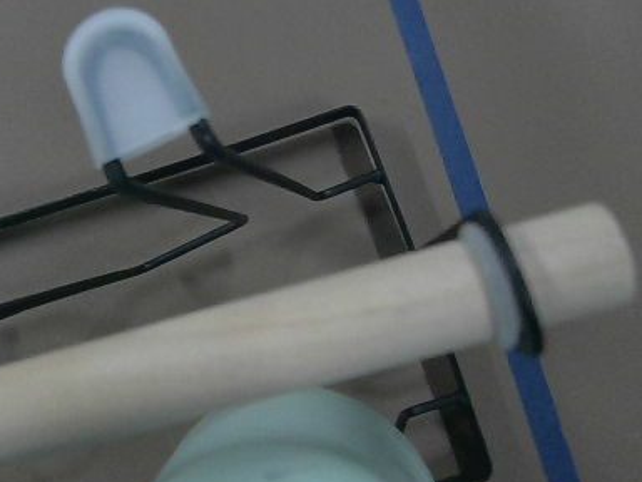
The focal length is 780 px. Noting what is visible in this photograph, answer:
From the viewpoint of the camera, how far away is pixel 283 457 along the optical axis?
13.1cm

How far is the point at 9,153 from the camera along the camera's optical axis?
291mm

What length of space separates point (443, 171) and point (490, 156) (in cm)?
1.7

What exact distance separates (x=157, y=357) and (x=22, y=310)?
203 millimetres

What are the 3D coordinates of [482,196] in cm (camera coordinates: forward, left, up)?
(28.2, -5.7, 1.6)

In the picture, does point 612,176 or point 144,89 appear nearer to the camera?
point 144,89

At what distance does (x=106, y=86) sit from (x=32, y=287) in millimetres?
180

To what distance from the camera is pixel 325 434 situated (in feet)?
0.492

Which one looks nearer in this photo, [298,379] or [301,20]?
[298,379]

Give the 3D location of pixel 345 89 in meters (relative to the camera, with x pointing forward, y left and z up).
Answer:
(0.287, -0.009, 0.056)

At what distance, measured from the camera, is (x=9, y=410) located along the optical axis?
10.2 centimetres

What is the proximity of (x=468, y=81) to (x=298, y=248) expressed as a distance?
0.284 feet

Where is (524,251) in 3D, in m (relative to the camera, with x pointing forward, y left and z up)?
(0.100, -0.025, -0.001)

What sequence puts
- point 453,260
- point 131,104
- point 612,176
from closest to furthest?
point 453,260 → point 131,104 → point 612,176

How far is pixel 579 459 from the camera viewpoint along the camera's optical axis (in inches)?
10.78

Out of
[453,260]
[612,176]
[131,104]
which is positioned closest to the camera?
[453,260]

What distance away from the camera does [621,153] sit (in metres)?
0.281

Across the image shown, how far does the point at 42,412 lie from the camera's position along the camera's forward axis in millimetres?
102

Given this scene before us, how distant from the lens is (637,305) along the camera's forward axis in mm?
277

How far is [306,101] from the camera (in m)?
0.287

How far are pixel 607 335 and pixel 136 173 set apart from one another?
0.175 m

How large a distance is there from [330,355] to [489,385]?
187 mm

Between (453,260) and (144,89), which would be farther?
(144,89)
